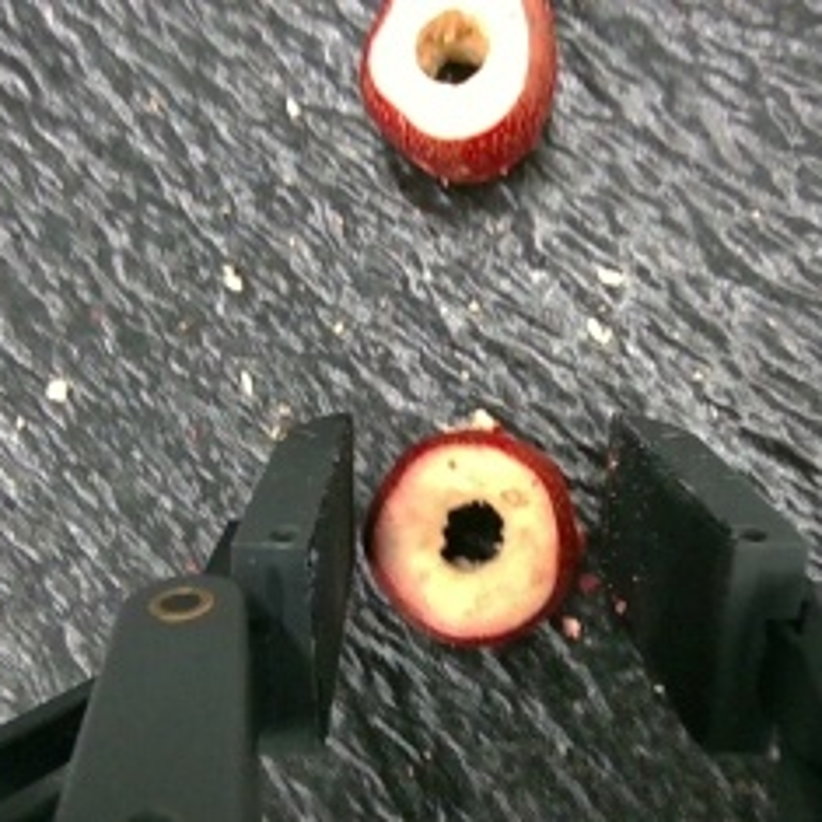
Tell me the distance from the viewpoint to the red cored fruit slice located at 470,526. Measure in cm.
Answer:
Its depth is about 10.6 cm.
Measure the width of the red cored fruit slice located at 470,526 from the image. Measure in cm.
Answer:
I'd estimate 2.9 cm.
